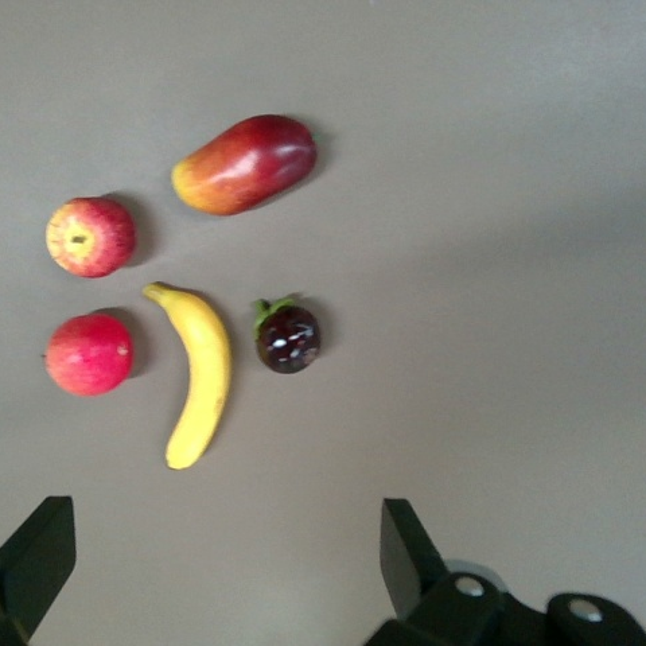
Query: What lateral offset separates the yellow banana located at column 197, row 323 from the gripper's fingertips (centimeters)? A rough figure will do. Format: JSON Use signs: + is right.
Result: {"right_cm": -5}
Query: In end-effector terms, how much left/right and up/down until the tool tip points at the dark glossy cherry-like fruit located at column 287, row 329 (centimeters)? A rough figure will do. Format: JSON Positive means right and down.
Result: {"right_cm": 3, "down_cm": -4}
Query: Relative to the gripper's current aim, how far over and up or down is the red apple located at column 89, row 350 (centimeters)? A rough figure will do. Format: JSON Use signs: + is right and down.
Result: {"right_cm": -14, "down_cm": -2}
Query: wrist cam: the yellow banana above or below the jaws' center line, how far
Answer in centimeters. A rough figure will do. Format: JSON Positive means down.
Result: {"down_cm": -4}
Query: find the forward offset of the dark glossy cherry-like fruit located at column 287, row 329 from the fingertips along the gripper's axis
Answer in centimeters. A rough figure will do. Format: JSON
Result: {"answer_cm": 29}
